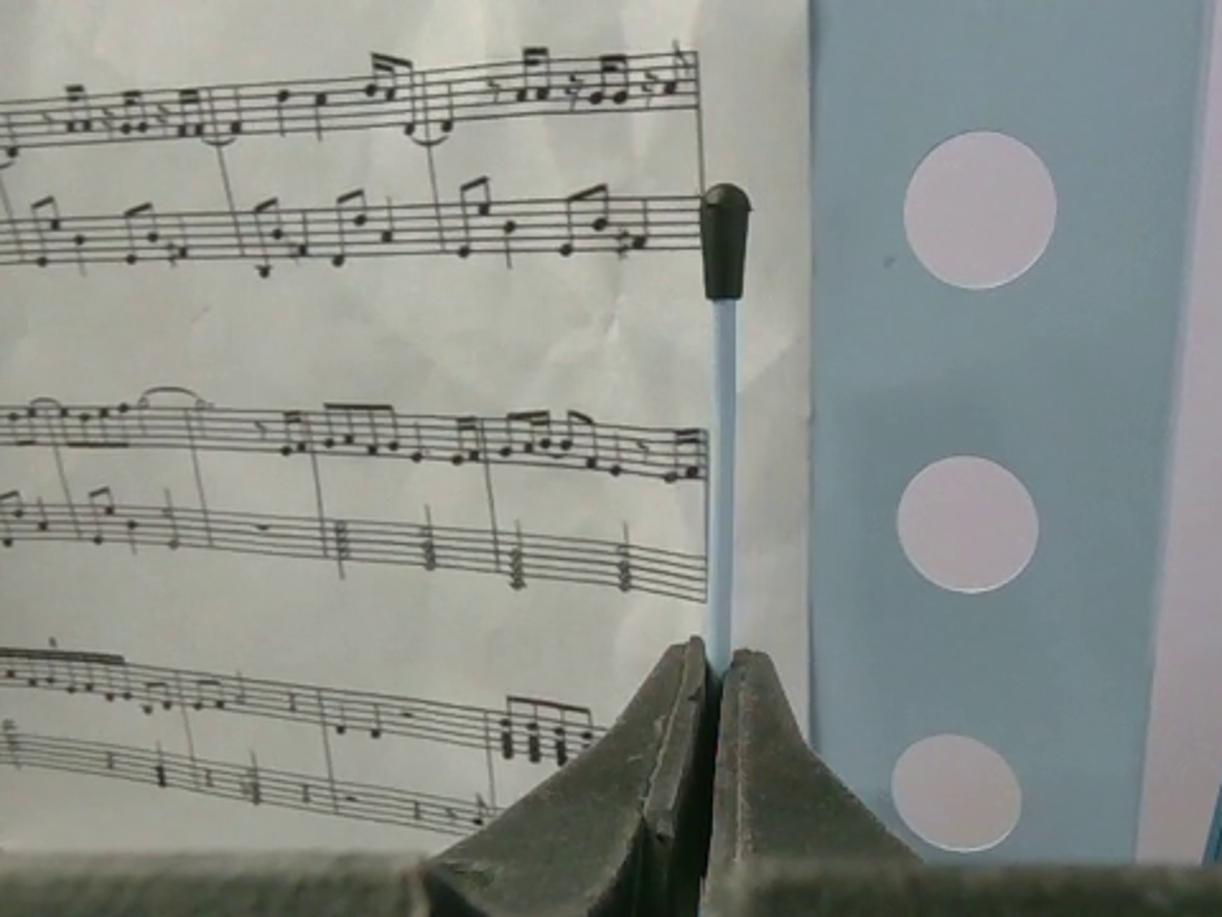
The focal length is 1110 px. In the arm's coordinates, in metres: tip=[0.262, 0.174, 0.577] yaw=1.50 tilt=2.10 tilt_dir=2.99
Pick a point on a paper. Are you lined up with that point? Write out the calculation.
Paper: at (197, 317)
Where the gripper would land if it went straight down: below the picture
Gap right in the picture ≈ -0.079 m
Gap up in the picture ≈ 0.045 m
Picture right, in the arm's axes = (cos(yaw), sin(yaw)) = (cos(1.50), sin(1.50)) = (0.071, 0.997)
Picture up, in the arm's axes = (-sin(yaw), cos(yaw)) = (-0.997, 0.071)
Move = gap right · picture right + gap up · picture up = -0.079 · (0.071, 0.997) + 0.045 · (-0.997, 0.071) = (-0.050, -0.076) m
Goal = tip + move = (0.262, 0.174) + (-0.050, -0.076) = (0.212, 0.098) m
Distance to move = √((-0.050)² + (-0.076)²) = 0.091 m
Lined up (within 0.02 m)? 0.091 ≥ 0.02, so no
